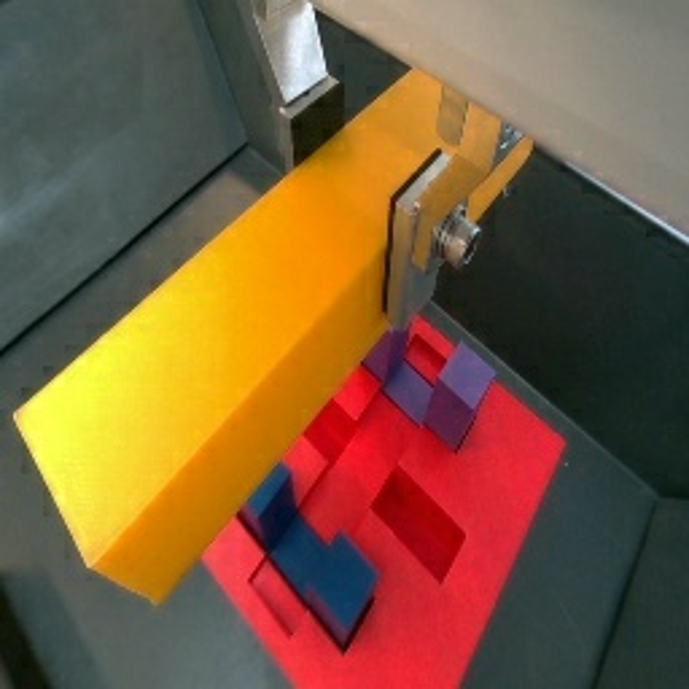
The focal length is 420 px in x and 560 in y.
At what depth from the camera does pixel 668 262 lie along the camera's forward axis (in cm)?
27.0

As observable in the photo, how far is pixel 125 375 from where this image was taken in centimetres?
9.6

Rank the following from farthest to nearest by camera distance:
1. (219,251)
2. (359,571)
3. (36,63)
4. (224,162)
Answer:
(224,162), (36,63), (359,571), (219,251)

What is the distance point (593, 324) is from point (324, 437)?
227 mm

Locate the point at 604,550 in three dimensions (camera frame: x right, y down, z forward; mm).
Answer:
(224, 130, 349)

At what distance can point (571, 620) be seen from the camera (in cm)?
32.7

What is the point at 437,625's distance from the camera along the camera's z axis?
274 mm

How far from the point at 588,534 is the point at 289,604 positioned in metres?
0.256

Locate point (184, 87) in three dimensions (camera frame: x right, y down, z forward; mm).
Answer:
(-183, -231, 500)

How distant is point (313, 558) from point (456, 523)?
4.12 inches

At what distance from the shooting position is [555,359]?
1.225ft

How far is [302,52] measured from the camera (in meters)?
0.122

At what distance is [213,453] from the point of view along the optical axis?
93 millimetres

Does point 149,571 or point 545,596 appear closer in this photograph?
point 149,571

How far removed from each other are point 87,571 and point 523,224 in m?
0.406

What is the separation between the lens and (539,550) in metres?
0.348

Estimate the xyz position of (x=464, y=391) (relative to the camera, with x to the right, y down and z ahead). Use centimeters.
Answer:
(8.6, 2.4, 28.4)

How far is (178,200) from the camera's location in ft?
1.678

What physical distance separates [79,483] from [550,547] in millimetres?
368

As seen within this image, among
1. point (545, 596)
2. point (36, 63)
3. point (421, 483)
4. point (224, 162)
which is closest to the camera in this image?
point (421, 483)

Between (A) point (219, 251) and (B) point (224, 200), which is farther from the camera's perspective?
(B) point (224, 200)

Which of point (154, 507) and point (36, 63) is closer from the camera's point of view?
point (154, 507)

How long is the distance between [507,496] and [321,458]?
0.140 metres
